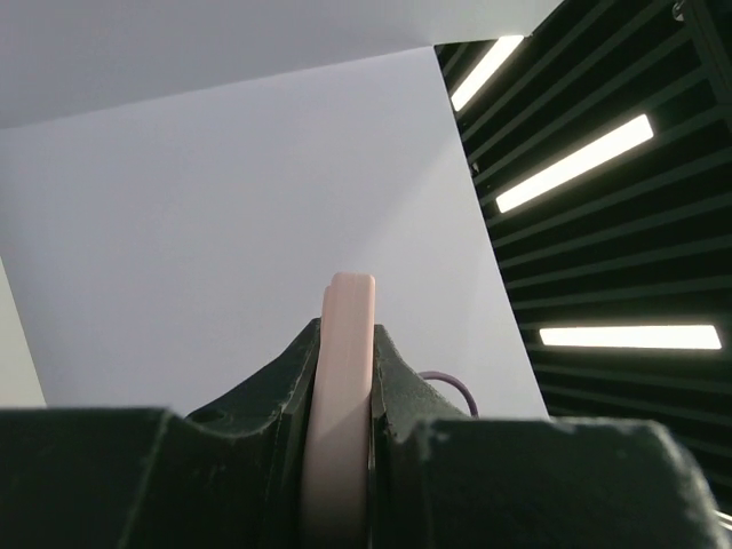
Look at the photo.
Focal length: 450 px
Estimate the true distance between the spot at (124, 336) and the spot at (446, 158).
Best guess: 76.5cm.
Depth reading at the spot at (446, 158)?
Maybe 103.4cm.
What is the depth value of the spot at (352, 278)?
About 12.0cm from the camera.
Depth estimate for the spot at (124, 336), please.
Maybe 80.2cm.
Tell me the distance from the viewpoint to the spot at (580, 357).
The depth is 283.6cm.
